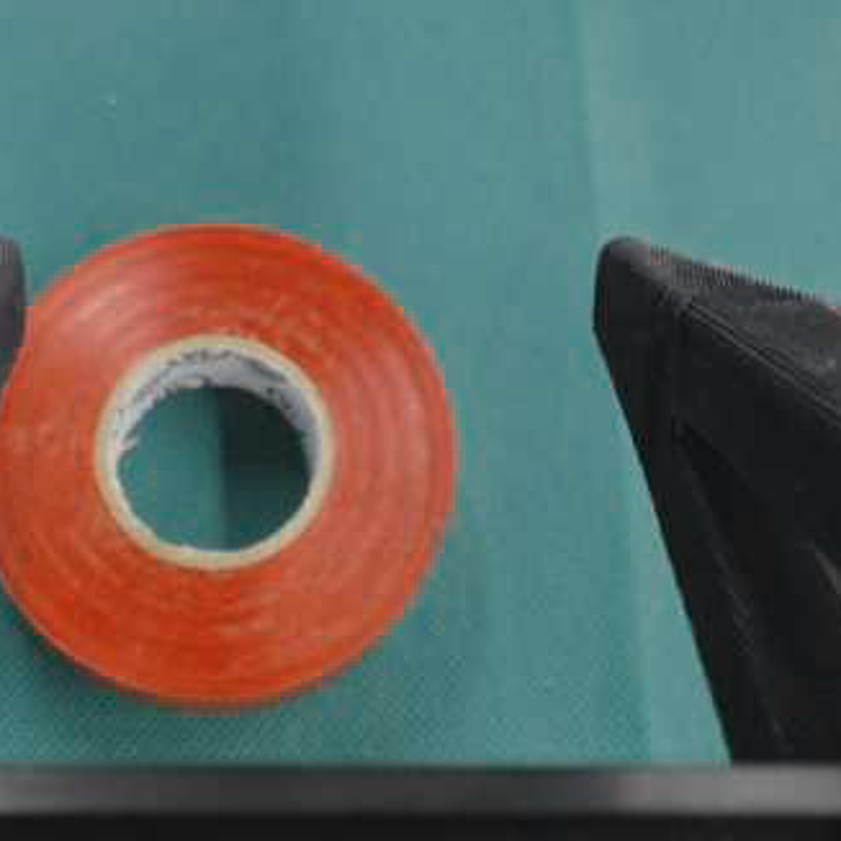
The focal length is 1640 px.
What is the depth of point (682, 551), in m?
0.141
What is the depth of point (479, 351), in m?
0.272
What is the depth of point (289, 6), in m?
0.298
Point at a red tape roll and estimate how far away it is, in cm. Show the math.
Position in the image: (168, 312)
Opposite edges: (145, 695), (297, 239)
Apparent span = sqrt((297 - 145)**2 + (695 - 239)**2) = 481 px
Real span ~ 7.2 cm
Distance from the camera = focal length * real span / apparent span = 1640 * 7.2 / 481 = 24.5 cm
